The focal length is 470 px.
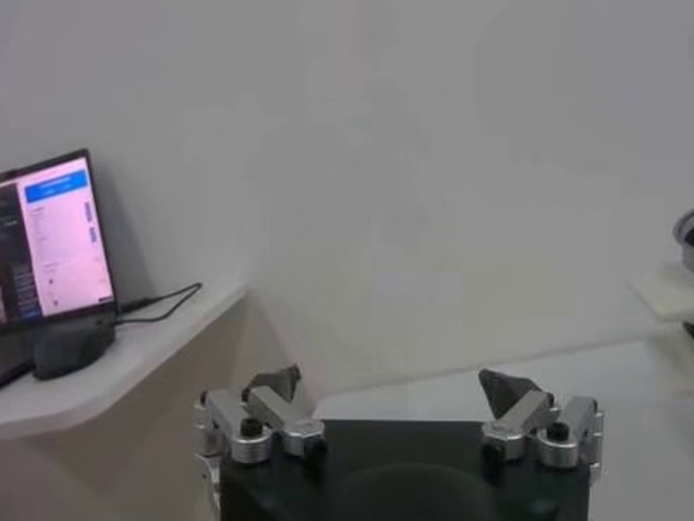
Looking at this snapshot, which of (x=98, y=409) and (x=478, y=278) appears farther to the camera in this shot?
(x=478, y=278)

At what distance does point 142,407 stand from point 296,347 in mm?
303

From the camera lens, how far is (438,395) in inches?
25.00

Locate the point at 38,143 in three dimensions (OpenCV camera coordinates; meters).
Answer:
(-0.467, -0.177, 0.728)

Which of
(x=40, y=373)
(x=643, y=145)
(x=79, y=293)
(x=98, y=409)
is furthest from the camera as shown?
(x=79, y=293)

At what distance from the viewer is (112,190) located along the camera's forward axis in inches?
28.47

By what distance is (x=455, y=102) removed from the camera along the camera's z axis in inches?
23.32

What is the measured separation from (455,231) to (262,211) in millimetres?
278

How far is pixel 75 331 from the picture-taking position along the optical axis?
0.528 meters

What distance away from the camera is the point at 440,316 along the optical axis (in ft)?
2.186

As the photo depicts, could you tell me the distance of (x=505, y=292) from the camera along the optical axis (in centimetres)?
63.9

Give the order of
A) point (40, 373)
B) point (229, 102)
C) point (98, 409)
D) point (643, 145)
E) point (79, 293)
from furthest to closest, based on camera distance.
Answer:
point (79, 293), point (229, 102), point (643, 145), point (40, 373), point (98, 409)

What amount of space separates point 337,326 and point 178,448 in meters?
0.367

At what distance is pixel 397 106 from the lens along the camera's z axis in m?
0.608

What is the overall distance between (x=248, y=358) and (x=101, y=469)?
1.235 feet

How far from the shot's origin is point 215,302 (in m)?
0.631

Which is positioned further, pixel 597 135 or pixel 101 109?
pixel 101 109

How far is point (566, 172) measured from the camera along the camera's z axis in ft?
1.919

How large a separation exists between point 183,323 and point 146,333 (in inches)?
1.74

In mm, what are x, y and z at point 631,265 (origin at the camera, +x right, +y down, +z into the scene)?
(379, 6, 595)

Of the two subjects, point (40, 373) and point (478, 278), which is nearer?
point (40, 373)

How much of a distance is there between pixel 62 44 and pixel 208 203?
0.299 m

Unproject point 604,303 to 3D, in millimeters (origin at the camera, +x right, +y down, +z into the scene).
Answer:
(353, 59, 614)
